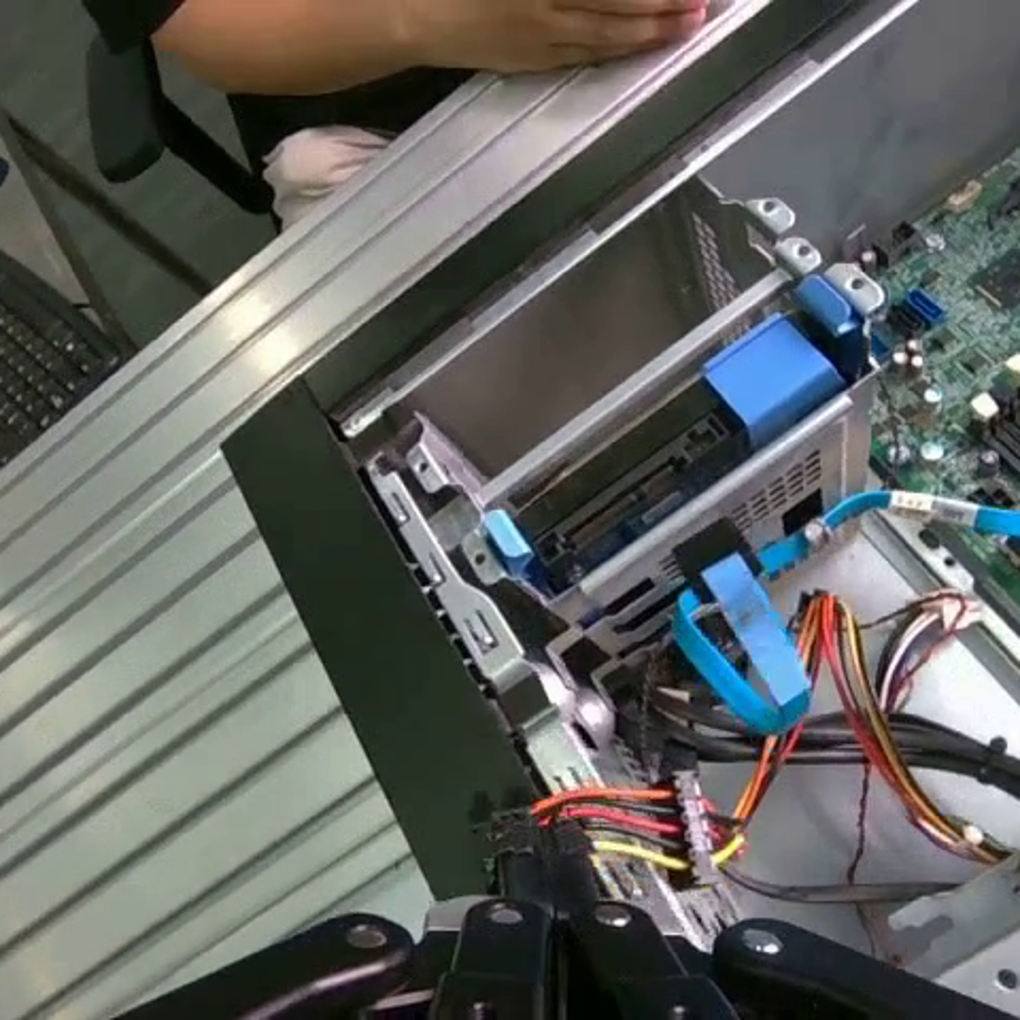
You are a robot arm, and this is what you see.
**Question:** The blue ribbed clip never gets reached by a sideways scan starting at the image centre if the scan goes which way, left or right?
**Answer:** Left.

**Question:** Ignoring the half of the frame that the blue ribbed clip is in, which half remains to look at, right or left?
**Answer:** Left.

